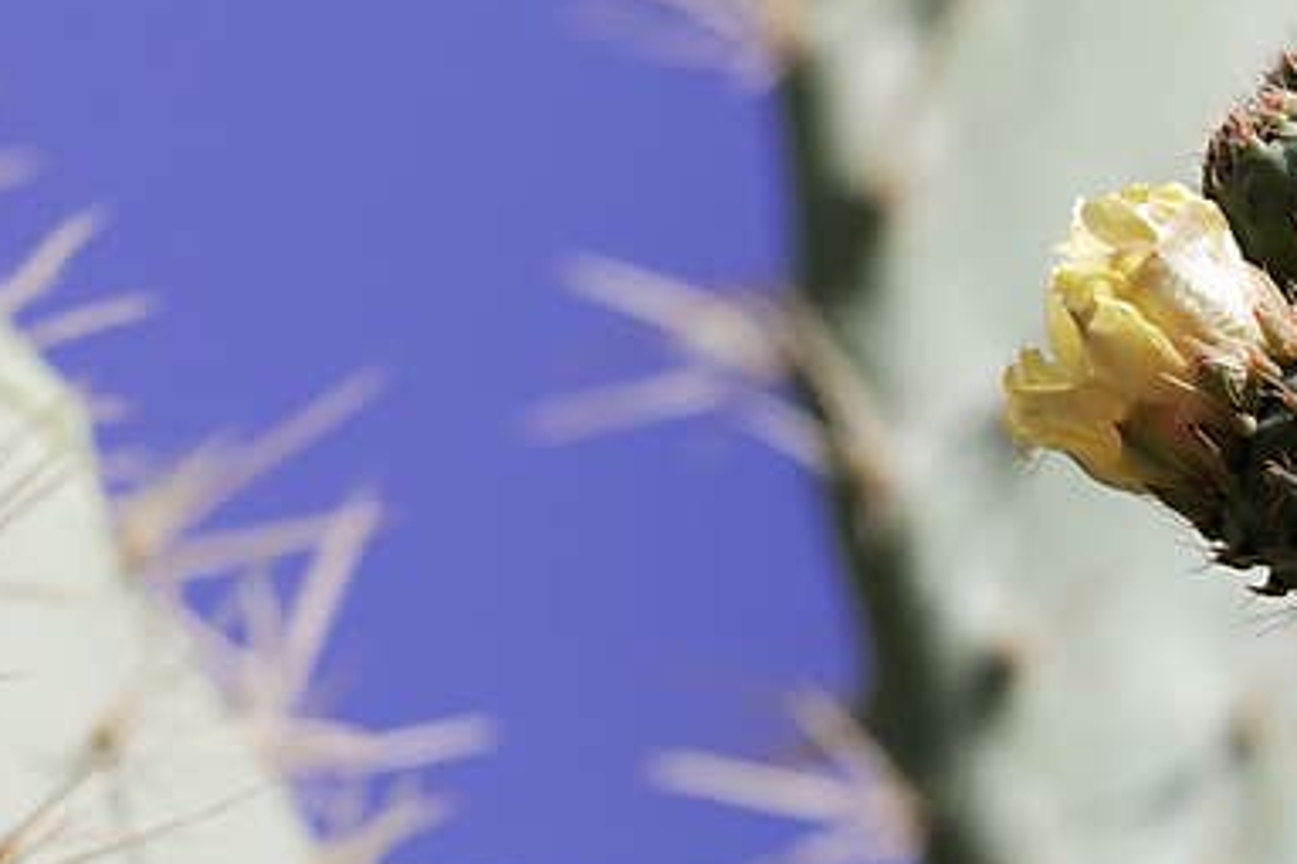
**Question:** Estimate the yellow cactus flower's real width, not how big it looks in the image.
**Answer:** 3.2cm

